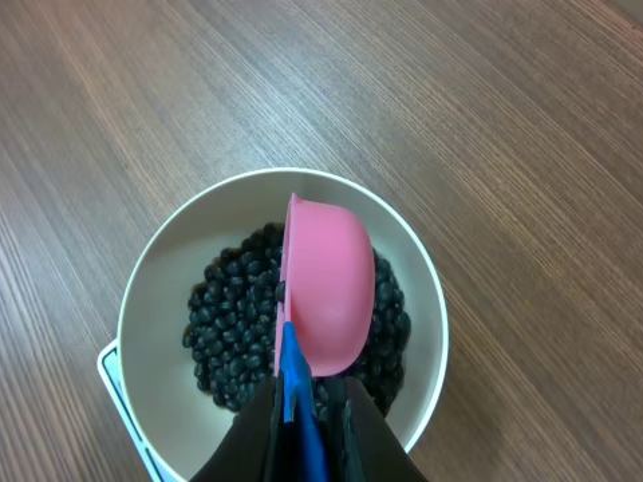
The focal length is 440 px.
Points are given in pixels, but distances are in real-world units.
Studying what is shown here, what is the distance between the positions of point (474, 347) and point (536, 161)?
0.457 feet

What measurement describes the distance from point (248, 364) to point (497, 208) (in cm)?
20.0

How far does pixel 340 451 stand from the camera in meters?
0.072

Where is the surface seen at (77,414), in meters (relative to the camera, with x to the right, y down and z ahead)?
(-0.188, 0.133, 0.328)

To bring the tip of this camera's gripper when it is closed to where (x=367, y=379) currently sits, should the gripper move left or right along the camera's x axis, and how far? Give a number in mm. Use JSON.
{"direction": "right", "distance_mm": 27}

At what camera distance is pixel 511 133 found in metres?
0.319

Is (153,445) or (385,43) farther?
(385,43)

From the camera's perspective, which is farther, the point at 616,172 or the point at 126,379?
the point at 616,172

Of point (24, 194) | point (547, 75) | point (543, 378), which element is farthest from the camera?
point (24, 194)

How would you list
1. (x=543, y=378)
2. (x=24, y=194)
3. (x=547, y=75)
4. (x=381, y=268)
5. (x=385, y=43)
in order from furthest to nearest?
1. (x=24, y=194)
2. (x=385, y=43)
3. (x=547, y=75)
4. (x=543, y=378)
5. (x=381, y=268)

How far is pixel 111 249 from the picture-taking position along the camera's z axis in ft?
1.170

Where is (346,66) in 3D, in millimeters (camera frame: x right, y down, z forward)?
(20, -145, 359)

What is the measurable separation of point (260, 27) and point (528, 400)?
1.189ft

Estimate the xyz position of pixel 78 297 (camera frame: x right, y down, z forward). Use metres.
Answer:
(-0.200, 0.047, 0.352)

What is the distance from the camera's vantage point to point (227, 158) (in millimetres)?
358

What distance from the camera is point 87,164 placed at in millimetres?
383

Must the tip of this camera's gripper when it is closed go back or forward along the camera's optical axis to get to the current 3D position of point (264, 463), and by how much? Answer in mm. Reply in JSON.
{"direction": "back", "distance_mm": 34}

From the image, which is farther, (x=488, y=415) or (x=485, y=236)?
(x=485, y=236)

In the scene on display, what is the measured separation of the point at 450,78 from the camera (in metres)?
0.339

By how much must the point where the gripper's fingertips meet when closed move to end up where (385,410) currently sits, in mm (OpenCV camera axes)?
(37, 58, 143)

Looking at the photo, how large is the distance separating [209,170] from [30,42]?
10.32 inches

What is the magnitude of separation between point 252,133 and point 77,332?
0.706 ft

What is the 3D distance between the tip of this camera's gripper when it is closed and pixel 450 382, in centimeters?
21.8

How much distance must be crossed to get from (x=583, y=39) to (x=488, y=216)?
0.157m

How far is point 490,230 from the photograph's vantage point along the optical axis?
0.305 metres

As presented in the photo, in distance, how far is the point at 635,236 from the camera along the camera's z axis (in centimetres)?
28.7

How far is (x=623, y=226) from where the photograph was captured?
0.950 ft
